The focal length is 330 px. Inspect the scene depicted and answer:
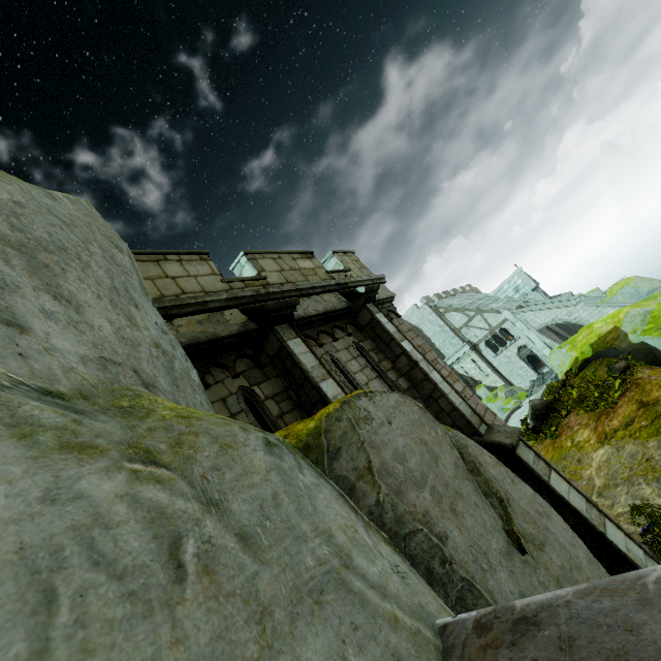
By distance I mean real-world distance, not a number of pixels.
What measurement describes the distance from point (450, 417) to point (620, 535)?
11.5 ft

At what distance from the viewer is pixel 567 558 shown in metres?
3.52

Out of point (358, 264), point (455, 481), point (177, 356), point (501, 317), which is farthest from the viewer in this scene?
point (501, 317)

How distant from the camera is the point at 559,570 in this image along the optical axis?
3.34 meters

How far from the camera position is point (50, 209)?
2.67m

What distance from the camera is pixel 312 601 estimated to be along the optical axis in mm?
1138

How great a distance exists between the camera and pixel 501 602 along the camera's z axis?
2.79m

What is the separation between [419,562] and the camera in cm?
287

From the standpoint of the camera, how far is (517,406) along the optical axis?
92.3ft

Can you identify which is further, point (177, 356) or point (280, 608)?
point (177, 356)

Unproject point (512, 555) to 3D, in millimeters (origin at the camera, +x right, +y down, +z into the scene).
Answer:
(1810, 2230, 3281)

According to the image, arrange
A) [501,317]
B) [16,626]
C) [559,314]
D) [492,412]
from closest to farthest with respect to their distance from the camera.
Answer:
[16,626] < [492,412] < [559,314] < [501,317]

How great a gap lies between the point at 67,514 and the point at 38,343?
97 cm

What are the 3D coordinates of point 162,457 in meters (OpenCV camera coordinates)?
(-0.63, 0.48, 1.24)

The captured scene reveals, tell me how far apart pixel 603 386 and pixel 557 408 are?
7.61 ft

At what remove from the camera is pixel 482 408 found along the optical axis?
867 cm

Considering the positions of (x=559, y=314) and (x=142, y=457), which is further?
(x=559, y=314)

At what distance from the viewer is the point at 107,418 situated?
1.29 meters

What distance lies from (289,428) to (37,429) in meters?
3.19

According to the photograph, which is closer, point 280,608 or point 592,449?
point 280,608

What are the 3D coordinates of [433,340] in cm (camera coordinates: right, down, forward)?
(1188, 113, 3822)

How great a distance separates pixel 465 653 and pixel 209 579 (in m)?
1.00

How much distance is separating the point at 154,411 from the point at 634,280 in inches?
1643
